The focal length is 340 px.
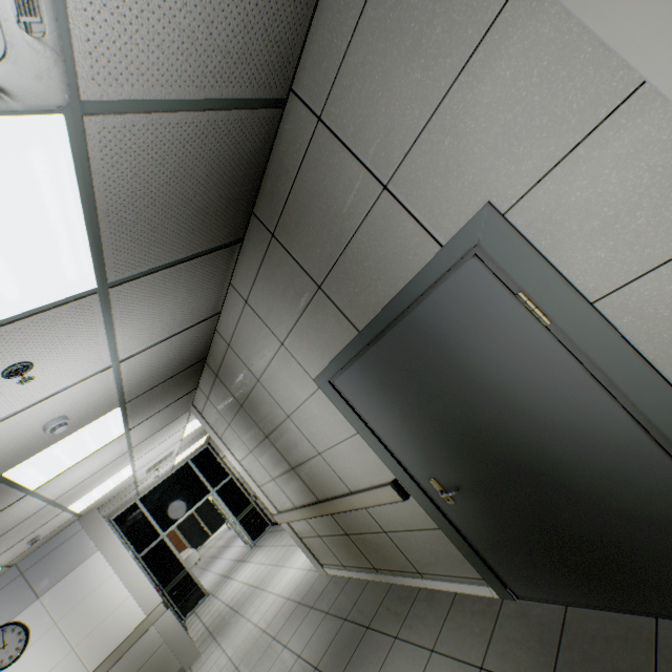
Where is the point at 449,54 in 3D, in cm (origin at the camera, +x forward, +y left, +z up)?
(123, -42, 103)

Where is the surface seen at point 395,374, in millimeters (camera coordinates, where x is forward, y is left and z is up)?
(2158, -381, -246)

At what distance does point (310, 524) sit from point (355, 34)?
16.3 ft

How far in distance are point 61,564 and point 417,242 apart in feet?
26.4

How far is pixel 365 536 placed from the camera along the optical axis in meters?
3.61

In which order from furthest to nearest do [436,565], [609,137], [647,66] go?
[436,565] > [609,137] > [647,66]

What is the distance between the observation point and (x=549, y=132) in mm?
1157

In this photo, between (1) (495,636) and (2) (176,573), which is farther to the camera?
(2) (176,573)

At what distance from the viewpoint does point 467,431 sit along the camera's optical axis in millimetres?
1996

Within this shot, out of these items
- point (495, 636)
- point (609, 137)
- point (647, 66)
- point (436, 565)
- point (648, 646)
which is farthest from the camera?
point (436, 565)

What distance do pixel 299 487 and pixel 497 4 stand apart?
14.3 ft

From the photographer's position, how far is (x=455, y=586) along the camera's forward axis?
2.90 metres

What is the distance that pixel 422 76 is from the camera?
132cm

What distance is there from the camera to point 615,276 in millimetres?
1227

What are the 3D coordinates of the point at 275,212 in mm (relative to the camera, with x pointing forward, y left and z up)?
(2182, 392, 801)

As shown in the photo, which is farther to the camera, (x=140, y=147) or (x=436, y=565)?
(x=436, y=565)

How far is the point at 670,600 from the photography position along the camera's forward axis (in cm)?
168

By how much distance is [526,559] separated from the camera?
7.18 ft

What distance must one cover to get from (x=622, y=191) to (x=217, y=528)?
25.0 m

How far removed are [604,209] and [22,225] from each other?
2134 mm

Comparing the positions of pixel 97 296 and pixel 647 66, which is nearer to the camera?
pixel 647 66

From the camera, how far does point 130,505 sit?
30.4ft

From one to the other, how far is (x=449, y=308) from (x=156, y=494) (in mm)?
10865
